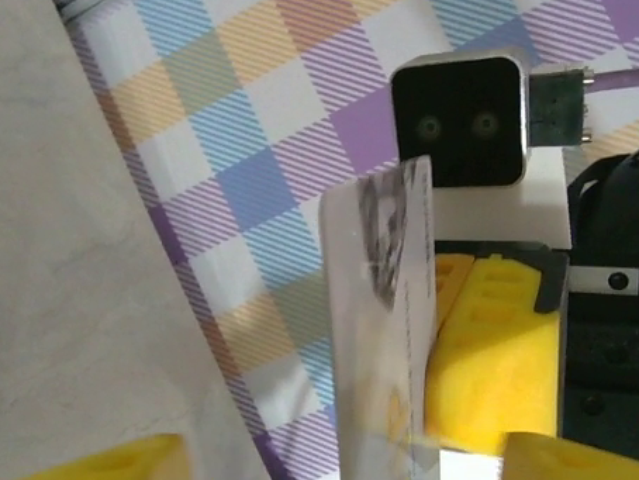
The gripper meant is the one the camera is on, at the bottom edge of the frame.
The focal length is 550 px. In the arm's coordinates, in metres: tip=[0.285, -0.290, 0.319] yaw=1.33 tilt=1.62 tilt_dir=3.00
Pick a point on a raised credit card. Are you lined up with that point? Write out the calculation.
Raised credit card: pixel (382, 365)
Spot straight below the gripper: (343, 463)
Offset right in the image ≈ -0.015 m (measured parallel to the ground, though from here the point appears right of the landing spot)
Offset up in the image ≈ 0.001 m
Image right, in the arm's axes = (cos(yaw), sin(yaw)) = (cos(1.33), sin(1.33)) = (0.238, 0.971)
Image up, in the arm's axes = (-sin(yaw), cos(yaw)) = (-0.971, 0.238)
Move = offset right · image right + offset up · image up = -0.015 · (0.238, 0.971) + 0.001 · (-0.971, 0.238) = (-0.005, -0.014) m
Target = tip + move = (0.285, -0.290) + (-0.005, -0.014) = (0.280, -0.304) m
Length of the move = √((-0.005)² + (-0.014)²) = 0.015 m
Lined up (within 0.02 m)? 0.015 < 0.02, so yes
